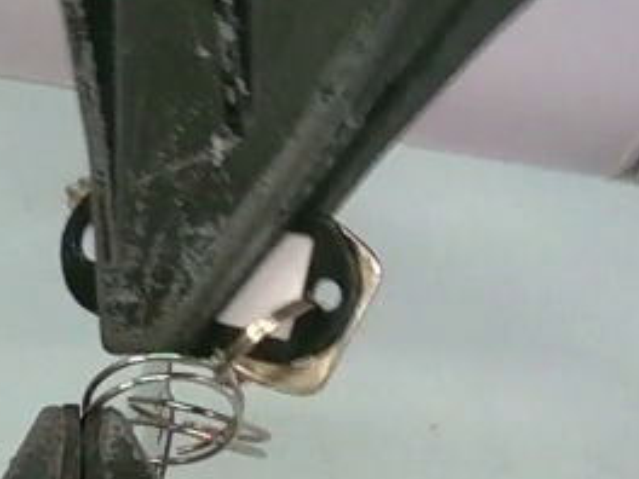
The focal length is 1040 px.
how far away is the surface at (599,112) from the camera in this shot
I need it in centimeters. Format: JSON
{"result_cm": 93.0}

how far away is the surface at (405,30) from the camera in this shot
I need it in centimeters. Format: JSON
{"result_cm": 13.5}

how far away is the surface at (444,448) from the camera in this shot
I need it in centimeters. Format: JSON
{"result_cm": 58.8}

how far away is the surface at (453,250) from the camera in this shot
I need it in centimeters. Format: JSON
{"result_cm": 73.3}

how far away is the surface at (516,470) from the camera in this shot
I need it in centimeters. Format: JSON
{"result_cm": 59.8}

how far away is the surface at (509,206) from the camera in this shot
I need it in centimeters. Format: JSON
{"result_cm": 80.2}

